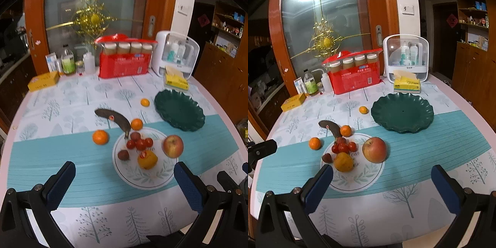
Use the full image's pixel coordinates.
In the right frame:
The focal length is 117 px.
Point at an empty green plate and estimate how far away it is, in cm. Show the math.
Position in the image: (403, 114)
Endpoints: (370, 113), (434, 113)
Span in pixels = 434 - 370 = 64 px
True span ≈ 24.1 cm
Distance from the camera = focal length * true span / span in pixels = 117 * 24.1 / 64 = 44.1 cm
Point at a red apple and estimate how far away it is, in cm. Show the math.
Position in the image: (374, 149)
Endpoints: (374, 136), (374, 163)
Span in pixels = 163 - 136 = 27 px
True span ≈ 6.9 cm
Distance from the camera = focal length * true span / span in pixels = 117 * 6.9 / 27 = 29.9 cm
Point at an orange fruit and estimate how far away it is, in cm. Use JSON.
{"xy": [344, 162], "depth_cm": 27.5}
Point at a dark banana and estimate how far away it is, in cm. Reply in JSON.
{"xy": [331, 127], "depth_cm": 39.6}
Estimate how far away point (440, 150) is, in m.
0.32
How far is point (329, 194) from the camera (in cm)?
25.6
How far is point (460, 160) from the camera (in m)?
0.29
